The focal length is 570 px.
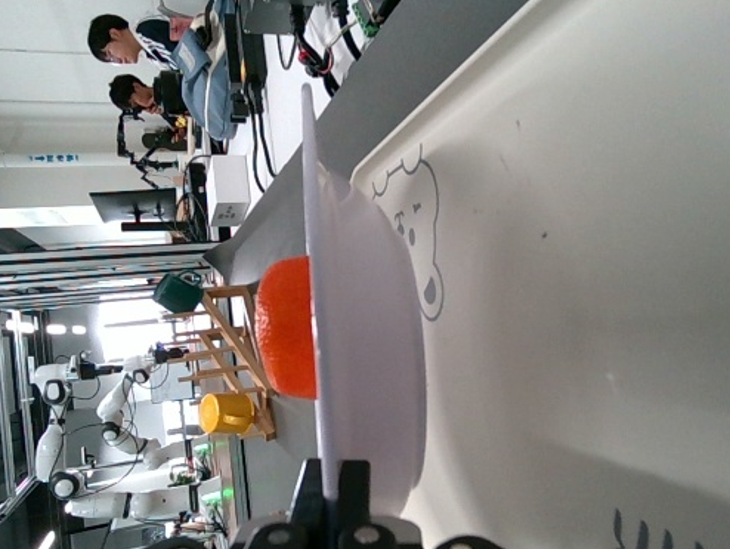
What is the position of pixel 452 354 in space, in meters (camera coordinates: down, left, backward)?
(0.043, -0.047, -0.304)

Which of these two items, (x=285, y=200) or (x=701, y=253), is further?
(x=285, y=200)

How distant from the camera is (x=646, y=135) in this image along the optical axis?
178 millimetres

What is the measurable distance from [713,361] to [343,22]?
39.9 centimetres

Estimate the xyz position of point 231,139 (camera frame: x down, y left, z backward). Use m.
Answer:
(-0.276, 0.276, -1.191)

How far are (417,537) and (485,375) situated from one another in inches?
5.73

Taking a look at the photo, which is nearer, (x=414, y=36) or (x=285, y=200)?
(x=414, y=36)

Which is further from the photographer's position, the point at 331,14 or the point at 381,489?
the point at 331,14

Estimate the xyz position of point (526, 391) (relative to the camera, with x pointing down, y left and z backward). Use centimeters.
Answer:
(5.0, -6.9, -24.1)

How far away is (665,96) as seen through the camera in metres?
0.171

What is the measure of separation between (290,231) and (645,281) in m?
0.540

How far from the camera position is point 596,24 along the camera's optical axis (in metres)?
0.196

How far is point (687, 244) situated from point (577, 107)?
0.068 metres

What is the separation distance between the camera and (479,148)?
269mm

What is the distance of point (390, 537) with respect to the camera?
0.380 ft

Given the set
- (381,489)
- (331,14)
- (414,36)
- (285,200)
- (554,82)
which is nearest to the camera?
(381,489)

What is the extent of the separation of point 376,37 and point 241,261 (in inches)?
30.22

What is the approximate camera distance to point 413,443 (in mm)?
191

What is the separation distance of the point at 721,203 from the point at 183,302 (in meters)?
1.035

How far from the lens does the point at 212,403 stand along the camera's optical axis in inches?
37.41

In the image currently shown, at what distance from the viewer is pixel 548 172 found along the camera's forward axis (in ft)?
0.727

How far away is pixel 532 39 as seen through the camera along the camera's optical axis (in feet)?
0.750

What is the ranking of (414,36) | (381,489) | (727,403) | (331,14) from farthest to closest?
(331,14)
(414,36)
(381,489)
(727,403)
